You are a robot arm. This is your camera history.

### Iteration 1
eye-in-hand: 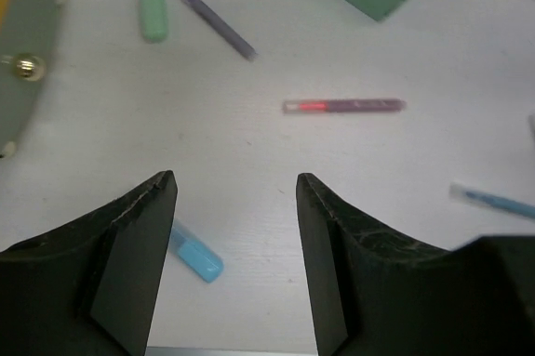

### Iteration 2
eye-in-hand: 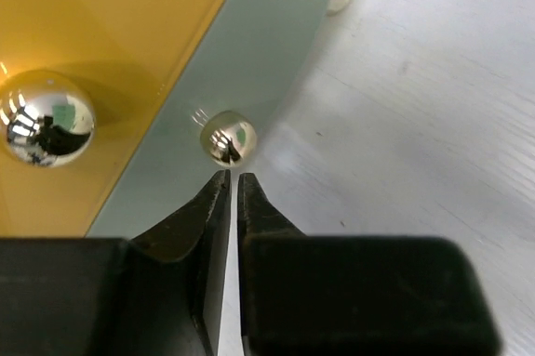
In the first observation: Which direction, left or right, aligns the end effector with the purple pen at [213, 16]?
left
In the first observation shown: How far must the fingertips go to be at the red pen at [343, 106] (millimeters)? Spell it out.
two hundred thirty-five millimetres
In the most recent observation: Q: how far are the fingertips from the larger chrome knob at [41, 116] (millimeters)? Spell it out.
eighty-three millimetres
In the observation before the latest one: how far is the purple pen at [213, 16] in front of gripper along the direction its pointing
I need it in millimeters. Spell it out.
two hundred thirty-five millimetres
